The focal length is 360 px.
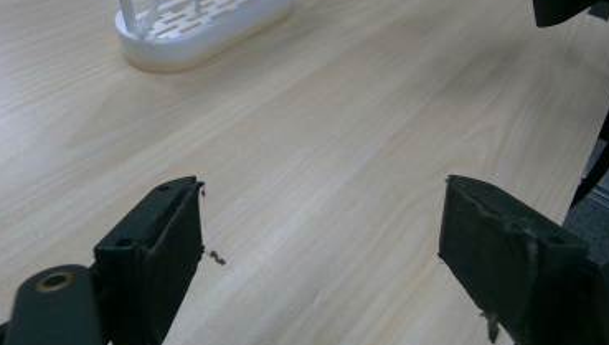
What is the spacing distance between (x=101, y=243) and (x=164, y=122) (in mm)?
166

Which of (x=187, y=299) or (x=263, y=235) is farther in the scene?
(x=263, y=235)

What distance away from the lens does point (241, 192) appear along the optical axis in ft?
0.63

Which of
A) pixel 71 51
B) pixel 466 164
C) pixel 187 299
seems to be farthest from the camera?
pixel 71 51

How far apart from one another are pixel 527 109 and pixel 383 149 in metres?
0.13

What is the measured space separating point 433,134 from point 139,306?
0.22m

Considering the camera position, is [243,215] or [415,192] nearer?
[243,215]

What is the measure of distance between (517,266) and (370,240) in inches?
4.55

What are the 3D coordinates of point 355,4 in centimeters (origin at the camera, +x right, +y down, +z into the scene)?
(5.1, -16.7, 35.4)

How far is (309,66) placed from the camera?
0.28m

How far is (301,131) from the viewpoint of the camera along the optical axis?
228 millimetres

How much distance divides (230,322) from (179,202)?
84 mm

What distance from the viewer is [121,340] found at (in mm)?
67

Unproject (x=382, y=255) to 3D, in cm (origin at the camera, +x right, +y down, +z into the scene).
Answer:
(3.8, 4.1, 17.9)

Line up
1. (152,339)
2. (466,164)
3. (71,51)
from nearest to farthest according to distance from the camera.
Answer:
1. (152,339)
2. (466,164)
3. (71,51)

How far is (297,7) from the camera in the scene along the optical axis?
336mm

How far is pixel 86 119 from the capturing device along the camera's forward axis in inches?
8.34

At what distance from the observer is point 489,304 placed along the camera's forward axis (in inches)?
3.07

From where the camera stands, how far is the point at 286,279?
0.16 meters

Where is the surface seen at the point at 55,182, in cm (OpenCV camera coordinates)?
(-13.0, 0.5, 18.1)

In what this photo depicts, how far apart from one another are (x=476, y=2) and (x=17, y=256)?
451 mm

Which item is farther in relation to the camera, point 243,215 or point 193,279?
point 243,215

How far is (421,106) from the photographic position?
0.26 meters
